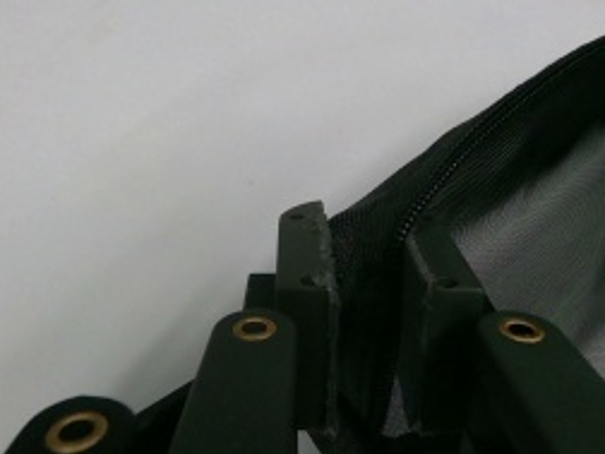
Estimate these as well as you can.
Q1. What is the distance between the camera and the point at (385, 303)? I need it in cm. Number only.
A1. 9.6

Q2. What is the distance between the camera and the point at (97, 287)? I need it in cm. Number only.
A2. 16.5

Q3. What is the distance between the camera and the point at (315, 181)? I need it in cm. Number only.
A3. 19.8

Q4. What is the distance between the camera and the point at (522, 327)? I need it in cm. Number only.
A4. 7.4

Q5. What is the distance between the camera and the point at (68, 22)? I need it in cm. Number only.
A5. 22.0

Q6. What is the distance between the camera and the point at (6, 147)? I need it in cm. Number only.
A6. 18.5

